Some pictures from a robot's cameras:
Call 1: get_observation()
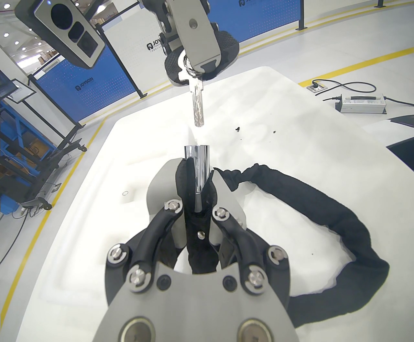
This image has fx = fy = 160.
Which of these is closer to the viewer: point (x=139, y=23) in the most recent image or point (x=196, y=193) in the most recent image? Point (x=196, y=193) in the most recent image.
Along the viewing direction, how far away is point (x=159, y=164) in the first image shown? 0.289 meters.
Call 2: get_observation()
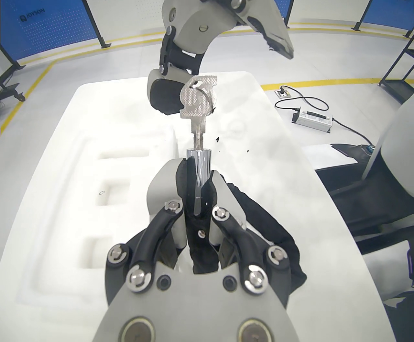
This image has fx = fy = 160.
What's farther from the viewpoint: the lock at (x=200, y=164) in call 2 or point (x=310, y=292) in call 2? Point (x=310, y=292) in call 2.
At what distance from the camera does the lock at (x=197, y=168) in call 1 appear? 0.122 meters.
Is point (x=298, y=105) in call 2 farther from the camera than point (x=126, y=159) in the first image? Yes.
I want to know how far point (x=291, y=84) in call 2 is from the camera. 1.554 meters.
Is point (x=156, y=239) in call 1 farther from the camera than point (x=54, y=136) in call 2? No.
